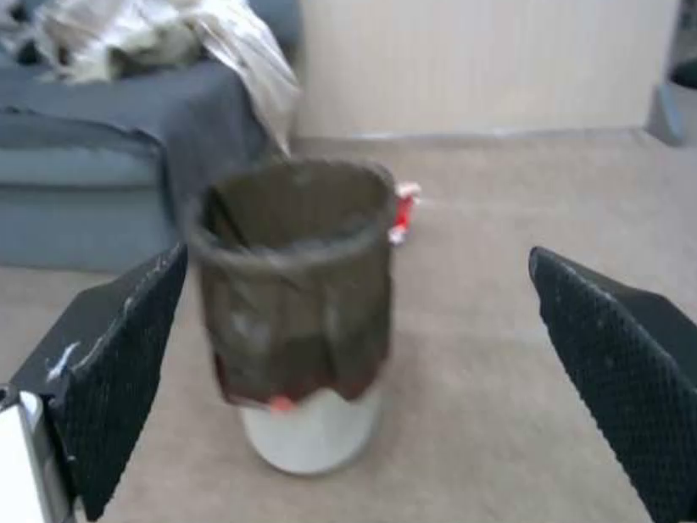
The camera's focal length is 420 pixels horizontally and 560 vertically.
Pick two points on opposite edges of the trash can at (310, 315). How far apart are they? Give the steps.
True span ≈ 20.6 cm
Edges: (204, 312), (391, 319)
Apparent span = √((391 - 204)² + (319 - 312)²) = 187 px
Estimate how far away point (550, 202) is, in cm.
99.4
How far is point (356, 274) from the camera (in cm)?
39.3
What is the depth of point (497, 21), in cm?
125.2
